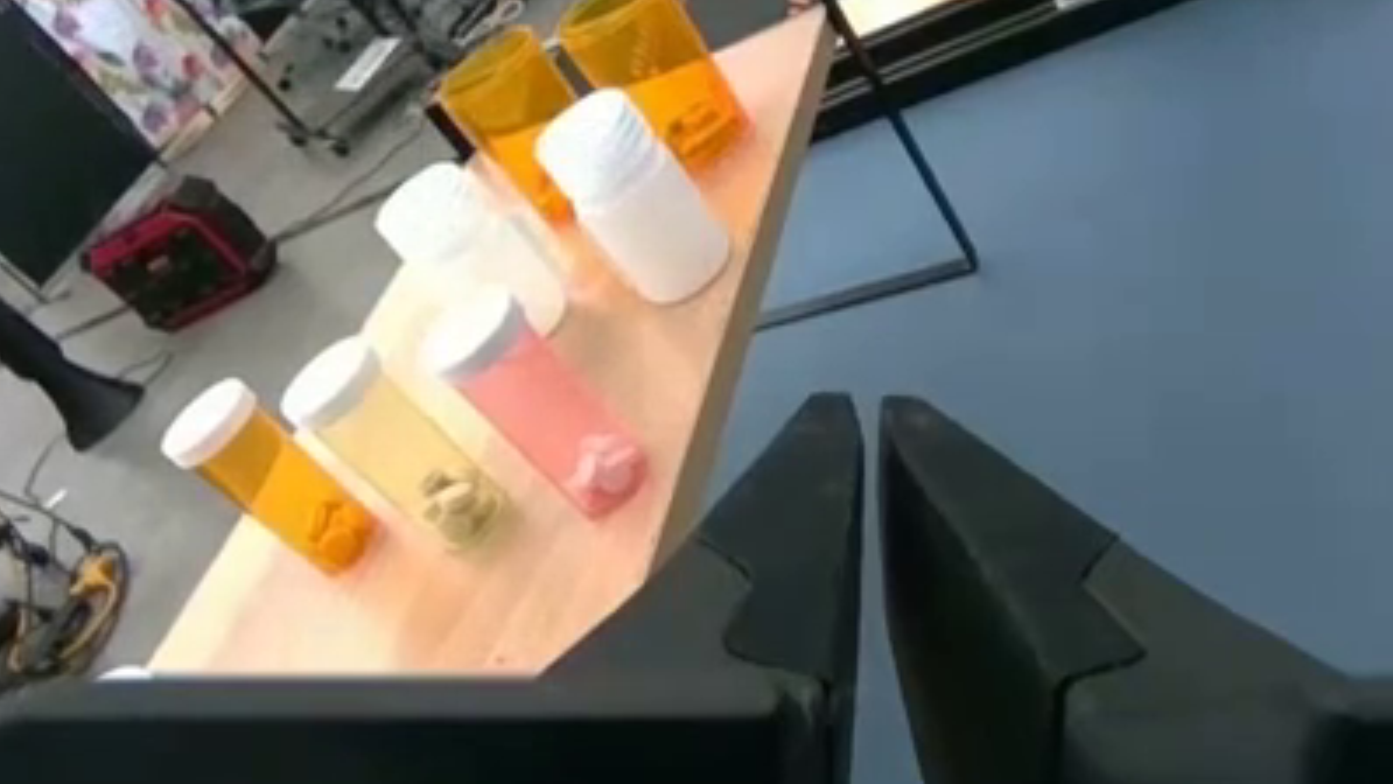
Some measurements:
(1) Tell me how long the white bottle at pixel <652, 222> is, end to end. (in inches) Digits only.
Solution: 2.6
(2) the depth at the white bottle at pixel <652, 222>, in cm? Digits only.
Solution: 33.5
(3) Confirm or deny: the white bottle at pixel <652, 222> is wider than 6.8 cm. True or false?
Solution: False
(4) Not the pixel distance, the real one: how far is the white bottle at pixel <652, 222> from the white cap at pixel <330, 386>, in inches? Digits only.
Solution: 4.0
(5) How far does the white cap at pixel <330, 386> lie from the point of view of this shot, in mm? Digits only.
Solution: 284
